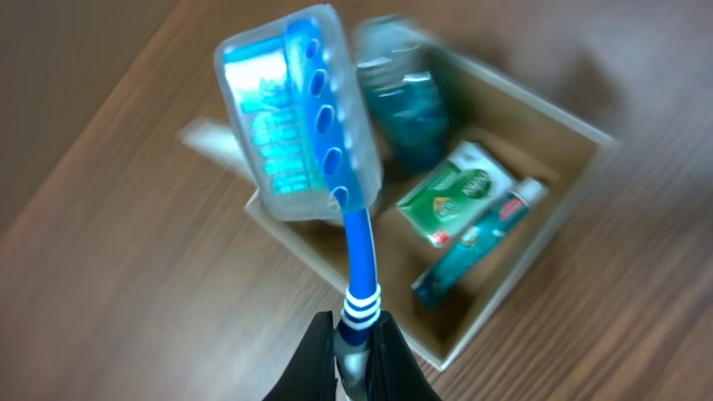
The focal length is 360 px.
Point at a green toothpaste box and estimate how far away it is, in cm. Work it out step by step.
Pixel: (469, 182)
Opposite edges: (417, 231), (493, 159)
Span in the image = √((493 - 417)² + (231 - 159)²) = 105 px
True span ≈ 9.1 cm
Depth = focal length × true span / span in the image = 360 × 9.1 / 105 = 31.2 cm
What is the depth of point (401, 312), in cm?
33.7
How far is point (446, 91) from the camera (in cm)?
33.0
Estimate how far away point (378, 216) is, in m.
0.36
